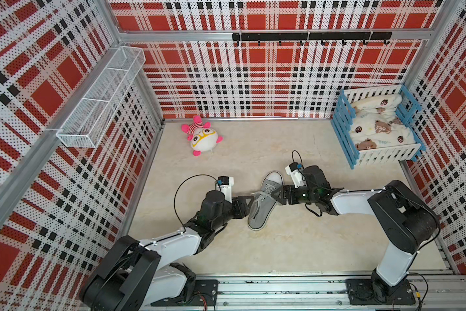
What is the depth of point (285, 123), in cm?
126.1
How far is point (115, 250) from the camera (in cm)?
45.4
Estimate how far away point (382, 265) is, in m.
0.626
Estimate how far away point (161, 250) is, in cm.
49.2
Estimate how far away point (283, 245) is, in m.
0.855
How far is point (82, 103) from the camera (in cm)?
70.0
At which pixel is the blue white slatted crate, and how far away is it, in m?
(367, 158), 1.021 m
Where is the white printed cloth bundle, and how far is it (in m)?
(375, 123), 1.063 m
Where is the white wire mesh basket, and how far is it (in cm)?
(81, 129), 69.1 cm
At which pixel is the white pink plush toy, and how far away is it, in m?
(202, 137), 1.061 m
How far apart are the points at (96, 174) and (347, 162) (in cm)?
97.2
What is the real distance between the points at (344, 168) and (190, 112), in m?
0.818
